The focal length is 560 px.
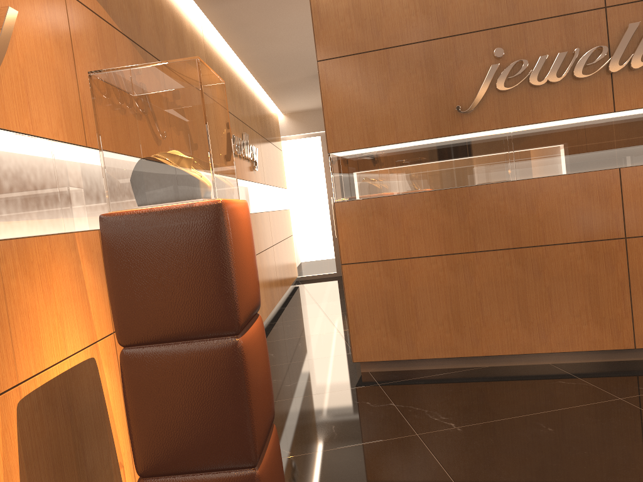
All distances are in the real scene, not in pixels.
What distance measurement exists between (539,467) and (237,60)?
18.9 feet

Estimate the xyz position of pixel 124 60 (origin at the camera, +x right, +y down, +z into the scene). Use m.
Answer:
(-1.17, -1.07, 3.30)

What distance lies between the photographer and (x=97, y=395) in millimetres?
2516

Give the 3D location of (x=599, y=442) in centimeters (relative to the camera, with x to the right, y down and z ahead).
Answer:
(149, 108, 298)

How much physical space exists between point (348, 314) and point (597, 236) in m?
1.99

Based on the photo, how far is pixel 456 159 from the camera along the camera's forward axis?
4.32m

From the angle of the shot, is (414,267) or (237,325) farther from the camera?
(414,267)

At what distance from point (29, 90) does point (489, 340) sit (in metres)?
3.57

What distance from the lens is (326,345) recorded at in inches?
226

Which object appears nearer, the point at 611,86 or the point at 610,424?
the point at 610,424

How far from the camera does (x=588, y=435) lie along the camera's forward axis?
3078 millimetres

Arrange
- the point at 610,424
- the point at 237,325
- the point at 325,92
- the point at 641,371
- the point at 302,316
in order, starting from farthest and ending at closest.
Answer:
the point at 302,316 > the point at 325,92 > the point at 641,371 > the point at 610,424 > the point at 237,325

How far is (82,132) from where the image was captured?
267 cm

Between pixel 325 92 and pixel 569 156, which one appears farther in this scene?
pixel 325 92

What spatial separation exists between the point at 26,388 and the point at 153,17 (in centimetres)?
287

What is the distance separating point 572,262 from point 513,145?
3.23 feet

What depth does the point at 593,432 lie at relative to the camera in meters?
3.11

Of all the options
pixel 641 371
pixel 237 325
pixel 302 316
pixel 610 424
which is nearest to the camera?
pixel 237 325

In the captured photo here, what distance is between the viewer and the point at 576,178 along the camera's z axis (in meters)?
4.12

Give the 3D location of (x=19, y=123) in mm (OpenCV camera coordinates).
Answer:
(-1171, -454, 2157)

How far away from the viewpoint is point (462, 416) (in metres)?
3.54

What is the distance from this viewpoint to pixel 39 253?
7.20ft

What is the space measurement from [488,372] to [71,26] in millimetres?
3622
